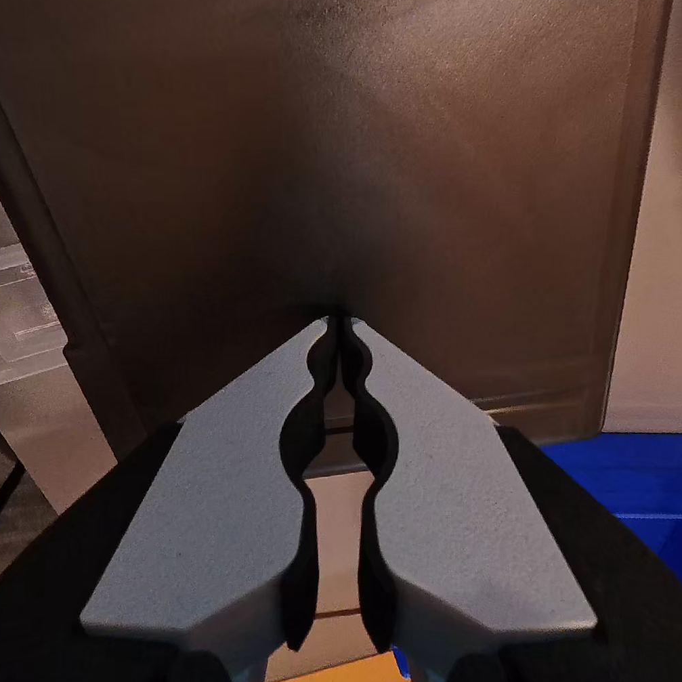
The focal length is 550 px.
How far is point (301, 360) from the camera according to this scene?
0.111 metres

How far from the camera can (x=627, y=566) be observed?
7.0cm

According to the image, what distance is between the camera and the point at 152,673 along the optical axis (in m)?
0.057

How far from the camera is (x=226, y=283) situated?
0.148 meters

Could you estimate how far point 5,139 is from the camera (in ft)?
0.420

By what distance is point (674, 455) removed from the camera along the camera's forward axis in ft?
1.421

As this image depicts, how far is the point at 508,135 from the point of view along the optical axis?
0.132m

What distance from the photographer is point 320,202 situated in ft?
0.451

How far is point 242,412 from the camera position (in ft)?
0.316
